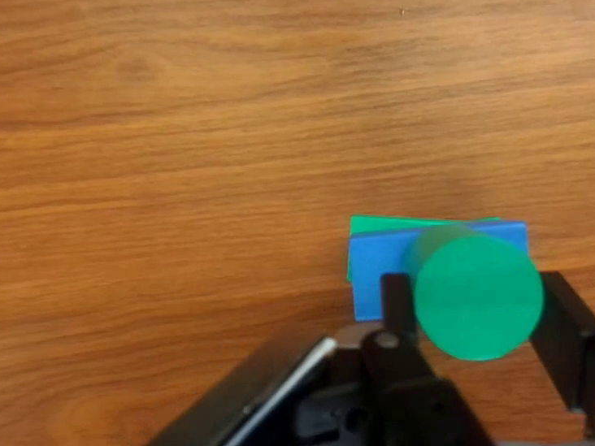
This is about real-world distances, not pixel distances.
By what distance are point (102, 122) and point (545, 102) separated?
230 mm

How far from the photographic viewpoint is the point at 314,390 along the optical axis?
0.113 metres

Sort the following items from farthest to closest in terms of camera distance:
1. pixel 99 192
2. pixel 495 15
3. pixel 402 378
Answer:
1. pixel 99 192
2. pixel 495 15
3. pixel 402 378

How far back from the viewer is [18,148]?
1.105 ft

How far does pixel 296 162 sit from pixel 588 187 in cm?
15.2

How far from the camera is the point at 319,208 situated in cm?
31.3

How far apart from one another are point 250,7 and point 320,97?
0.189 ft

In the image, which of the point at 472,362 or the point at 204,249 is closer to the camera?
the point at 472,362

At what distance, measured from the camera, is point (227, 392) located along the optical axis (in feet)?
0.349

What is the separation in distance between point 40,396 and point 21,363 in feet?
0.066

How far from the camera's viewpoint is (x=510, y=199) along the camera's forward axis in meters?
0.297

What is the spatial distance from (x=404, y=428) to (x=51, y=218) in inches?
11.27

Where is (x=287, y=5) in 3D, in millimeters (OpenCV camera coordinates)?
(-4, -111, 313)

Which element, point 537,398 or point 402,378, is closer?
point 402,378

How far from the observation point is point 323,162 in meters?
0.312

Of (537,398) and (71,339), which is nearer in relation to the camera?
(537,398)

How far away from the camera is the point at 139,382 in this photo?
1.086ft

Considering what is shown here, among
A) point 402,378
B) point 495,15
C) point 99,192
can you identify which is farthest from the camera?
point 99,192

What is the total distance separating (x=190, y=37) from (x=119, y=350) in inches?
6.64

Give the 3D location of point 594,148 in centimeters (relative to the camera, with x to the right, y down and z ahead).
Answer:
(15.2, -3.9, 29.0)

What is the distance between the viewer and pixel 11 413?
343 mm

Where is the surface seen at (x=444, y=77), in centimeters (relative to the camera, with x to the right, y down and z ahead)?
(7.5, -7.5, 30.1)

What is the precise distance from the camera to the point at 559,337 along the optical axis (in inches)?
5.56
